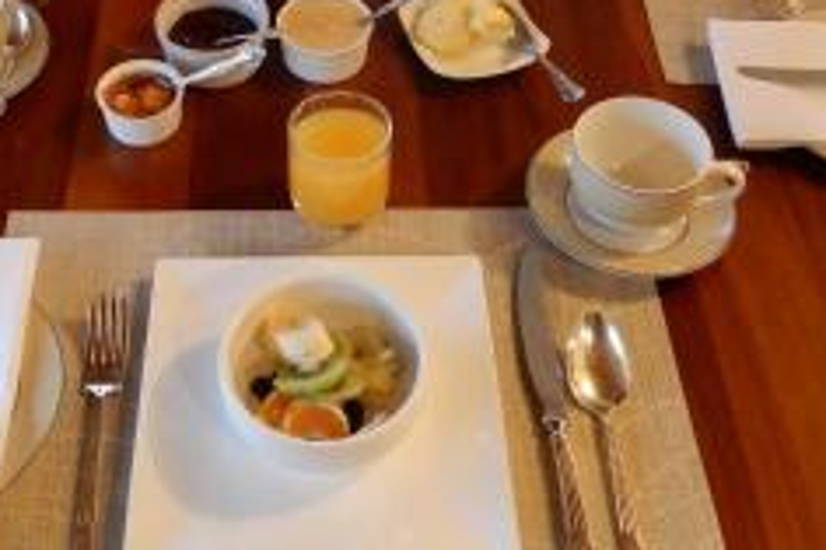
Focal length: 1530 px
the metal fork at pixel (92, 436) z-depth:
93 centimeters
